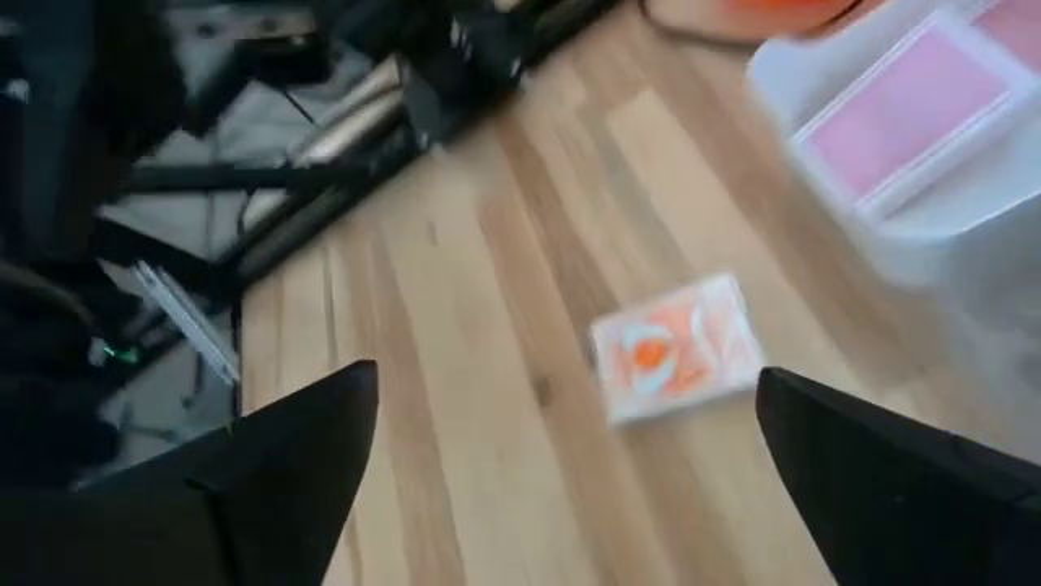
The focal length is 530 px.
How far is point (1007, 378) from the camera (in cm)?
23.9
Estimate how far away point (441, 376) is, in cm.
41.9
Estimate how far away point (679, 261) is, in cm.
34.7
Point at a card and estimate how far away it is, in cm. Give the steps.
Location: (675, 354)
Endpoints: (596, 371), (749, 326)
Size in the image = √((749 - 596)² + (371 - 326)²) = 159 px
True size ≈ 9.2 cm
Depth = focal length · true size / size in the image = 530 · 9.2 / 159 = 30.7 cm
